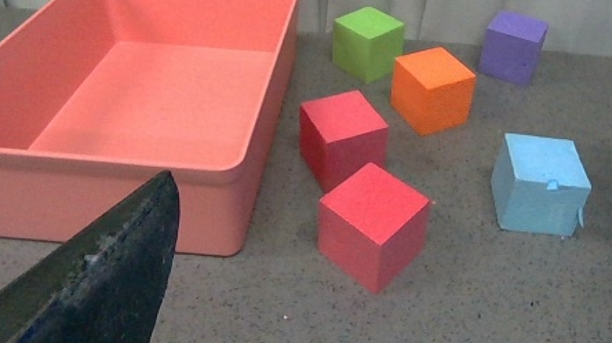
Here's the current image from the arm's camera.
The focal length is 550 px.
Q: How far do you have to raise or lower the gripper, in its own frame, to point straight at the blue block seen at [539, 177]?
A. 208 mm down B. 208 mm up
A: A.
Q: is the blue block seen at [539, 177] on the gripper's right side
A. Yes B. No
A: A.
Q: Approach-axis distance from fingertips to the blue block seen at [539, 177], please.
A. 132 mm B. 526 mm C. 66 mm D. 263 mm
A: D.
